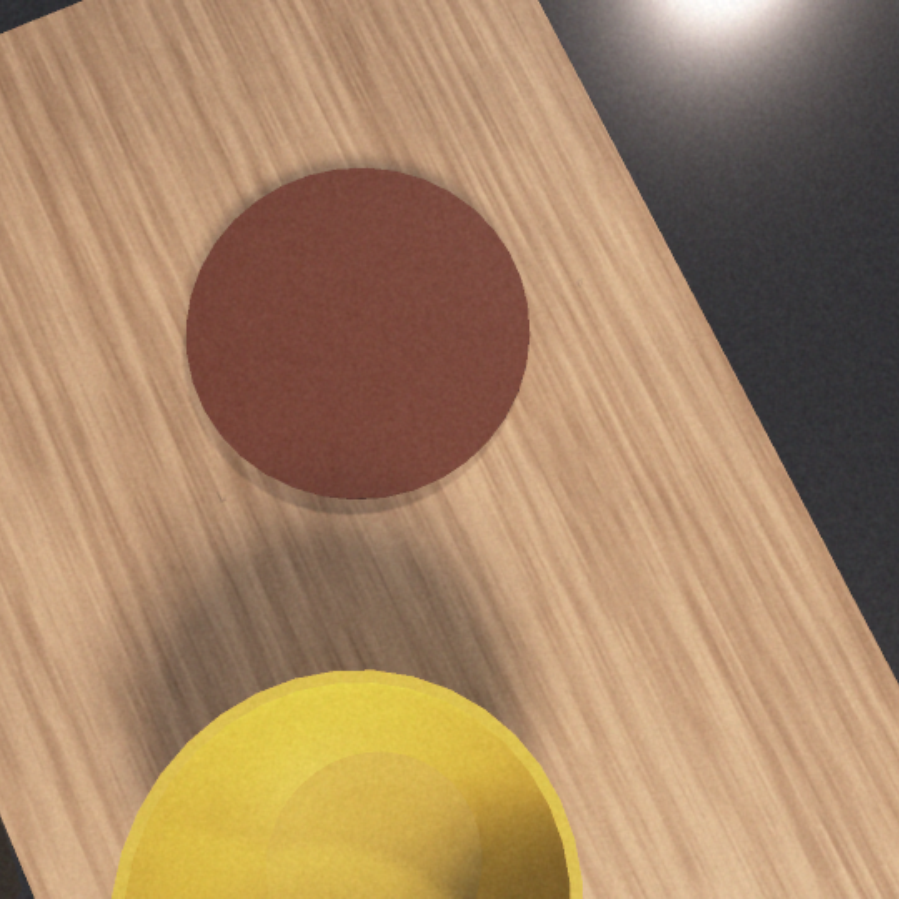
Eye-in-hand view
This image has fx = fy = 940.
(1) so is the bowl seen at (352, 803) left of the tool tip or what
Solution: yes
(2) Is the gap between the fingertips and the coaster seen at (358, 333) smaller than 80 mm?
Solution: no
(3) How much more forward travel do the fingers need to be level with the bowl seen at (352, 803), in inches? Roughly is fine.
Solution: around 5 in
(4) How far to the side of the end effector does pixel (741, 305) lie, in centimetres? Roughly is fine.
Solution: right 6 cm
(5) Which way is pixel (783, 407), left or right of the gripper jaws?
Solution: right
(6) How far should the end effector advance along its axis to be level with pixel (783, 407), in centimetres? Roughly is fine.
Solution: around 19 cm
